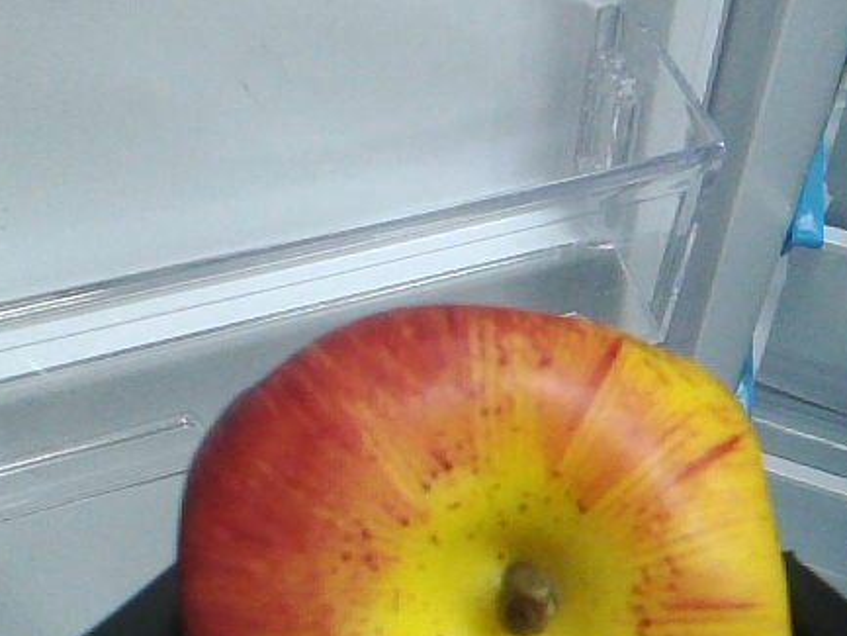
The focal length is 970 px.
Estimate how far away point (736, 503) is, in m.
0.10
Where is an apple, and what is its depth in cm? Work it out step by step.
Pixel: (486, 590)
Edges: (182, 590), (785, 590)
Apparent span = 785 - 182 = 603 px
Real span ~ 5.9 cm
Depth = focal length * real span / apparent span = 970 * 5.9 / 603 = 9.5 cm
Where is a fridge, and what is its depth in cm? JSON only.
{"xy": [137, 136], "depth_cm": 31.8}
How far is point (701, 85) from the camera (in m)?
0.37
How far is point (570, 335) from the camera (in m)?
0.10
